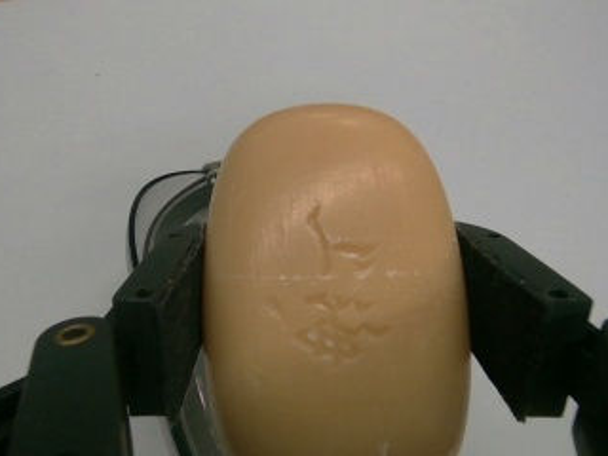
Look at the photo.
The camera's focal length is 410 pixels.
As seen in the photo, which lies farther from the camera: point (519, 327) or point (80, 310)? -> point (80, 310)
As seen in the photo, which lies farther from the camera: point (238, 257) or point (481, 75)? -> point (481, 75)
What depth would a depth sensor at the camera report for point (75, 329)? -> about 6.5 centimetres
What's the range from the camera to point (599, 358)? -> about 6.5 centimetres
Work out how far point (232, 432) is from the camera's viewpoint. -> about 7.5 centimetres
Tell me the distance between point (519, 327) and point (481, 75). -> about 25.9 centimetres
